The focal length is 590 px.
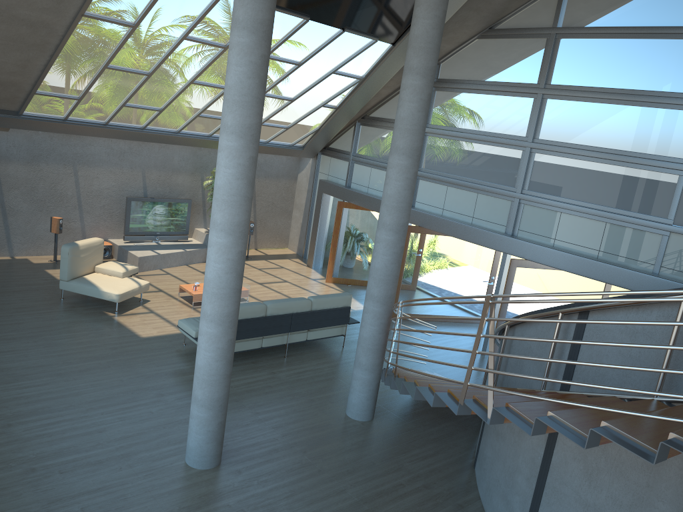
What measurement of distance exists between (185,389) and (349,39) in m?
6.33

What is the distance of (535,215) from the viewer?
33.2 feet

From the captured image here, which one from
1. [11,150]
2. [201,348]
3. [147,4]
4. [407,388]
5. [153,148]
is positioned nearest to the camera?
[407,388]

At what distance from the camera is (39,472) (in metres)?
5.76

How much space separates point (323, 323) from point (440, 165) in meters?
4.17

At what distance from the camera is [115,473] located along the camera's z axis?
233 inches

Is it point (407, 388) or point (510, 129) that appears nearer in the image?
point (407, 388)

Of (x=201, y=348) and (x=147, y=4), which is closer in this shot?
(x=201, y=348)

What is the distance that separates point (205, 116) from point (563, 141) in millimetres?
6932

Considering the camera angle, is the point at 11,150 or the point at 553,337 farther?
the point at 11,150

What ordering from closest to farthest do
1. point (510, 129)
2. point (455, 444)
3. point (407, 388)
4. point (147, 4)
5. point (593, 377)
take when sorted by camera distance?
point (593, 377) → point (407, 388) → point (455, 444) → point (147, 4) → point (510, 129)

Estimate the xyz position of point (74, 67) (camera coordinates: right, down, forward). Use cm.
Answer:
(-429, -302, 949)

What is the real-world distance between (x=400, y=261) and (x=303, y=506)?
10.0ft

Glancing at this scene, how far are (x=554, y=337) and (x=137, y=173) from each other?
1108 centimetres

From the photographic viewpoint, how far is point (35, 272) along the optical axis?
11588 millimetres

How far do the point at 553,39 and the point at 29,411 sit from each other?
366 inches

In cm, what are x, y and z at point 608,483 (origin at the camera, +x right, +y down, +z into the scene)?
(202, 172, 447)

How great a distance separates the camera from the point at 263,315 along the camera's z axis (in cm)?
892

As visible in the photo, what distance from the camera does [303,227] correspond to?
16.3 metres

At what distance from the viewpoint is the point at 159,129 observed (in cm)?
1239

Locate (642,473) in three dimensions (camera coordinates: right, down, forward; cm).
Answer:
(215, 155, 422)

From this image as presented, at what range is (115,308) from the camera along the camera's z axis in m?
10.4

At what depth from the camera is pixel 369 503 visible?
239 inches
